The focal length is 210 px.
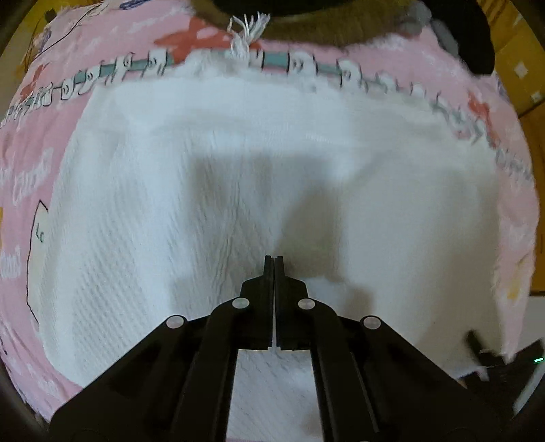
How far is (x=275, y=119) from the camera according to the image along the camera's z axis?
16.9 centimetres

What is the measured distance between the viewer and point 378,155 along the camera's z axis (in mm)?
176

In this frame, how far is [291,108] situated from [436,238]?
19.6 centimetres

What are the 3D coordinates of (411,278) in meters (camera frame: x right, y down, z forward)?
(0.128, 0.063, 0.158)

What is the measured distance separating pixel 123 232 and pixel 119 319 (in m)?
0.083

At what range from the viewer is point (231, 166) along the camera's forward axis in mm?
158

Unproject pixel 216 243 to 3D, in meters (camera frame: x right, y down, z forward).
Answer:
(-0.042, 0.023, 0.149)

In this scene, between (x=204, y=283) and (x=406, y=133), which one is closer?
(x=204, y=283)

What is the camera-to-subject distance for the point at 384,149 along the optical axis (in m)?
0.178

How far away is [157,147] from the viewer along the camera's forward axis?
0.528 ft

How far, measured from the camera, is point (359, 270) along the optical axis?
0.504ft

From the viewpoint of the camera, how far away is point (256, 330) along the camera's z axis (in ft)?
0.226

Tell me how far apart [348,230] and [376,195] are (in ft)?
0.145

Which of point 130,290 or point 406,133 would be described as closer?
point 130,290

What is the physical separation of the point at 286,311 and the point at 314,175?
11.4 centimetres

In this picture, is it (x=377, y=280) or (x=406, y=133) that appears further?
(x=406, y=133)

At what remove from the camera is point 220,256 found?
0.148m

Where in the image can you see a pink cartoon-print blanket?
(30, 176)

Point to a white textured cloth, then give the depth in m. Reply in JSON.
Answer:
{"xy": [238, 170], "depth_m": 0.158}
